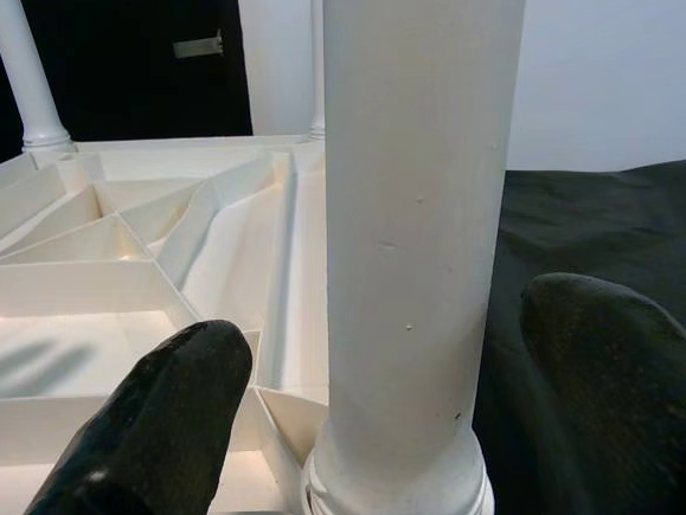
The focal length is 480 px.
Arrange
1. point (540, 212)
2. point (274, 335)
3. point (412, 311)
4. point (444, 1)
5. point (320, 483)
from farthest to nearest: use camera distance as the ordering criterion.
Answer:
point (540, 212) → point (274, 335) → point (320, 483) → point (412, 311) → point (444, 1)

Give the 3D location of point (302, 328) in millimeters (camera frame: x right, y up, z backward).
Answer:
(-20, -36, -244)

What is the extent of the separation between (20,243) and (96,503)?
30.6cm

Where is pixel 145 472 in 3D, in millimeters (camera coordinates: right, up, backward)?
(-25, -27, -60)

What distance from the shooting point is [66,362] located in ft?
0.731

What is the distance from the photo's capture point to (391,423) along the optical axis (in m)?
0.101

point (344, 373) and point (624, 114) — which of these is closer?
point (344, 373)

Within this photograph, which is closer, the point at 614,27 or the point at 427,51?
the point at 427,51

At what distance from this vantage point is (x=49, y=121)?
52.8 cm

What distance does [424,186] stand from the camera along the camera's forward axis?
0.081 m

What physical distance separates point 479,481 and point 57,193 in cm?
44.6

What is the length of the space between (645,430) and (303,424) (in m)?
0.104

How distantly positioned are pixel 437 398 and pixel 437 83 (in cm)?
6.1

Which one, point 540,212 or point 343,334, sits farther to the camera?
point 540,212

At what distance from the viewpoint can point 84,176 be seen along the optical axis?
0.465m

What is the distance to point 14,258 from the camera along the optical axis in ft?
0.924

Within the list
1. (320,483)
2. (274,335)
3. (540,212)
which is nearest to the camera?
(320,483)

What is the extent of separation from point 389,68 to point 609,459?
0.067 m

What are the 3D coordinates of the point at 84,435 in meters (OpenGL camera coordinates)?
(-0.033, -0.023, -0.062)

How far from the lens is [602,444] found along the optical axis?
0.073 m

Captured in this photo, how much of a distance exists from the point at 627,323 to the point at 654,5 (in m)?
0.560

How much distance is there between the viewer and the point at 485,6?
2.79 inches

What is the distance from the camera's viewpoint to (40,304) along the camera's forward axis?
10.23 inches
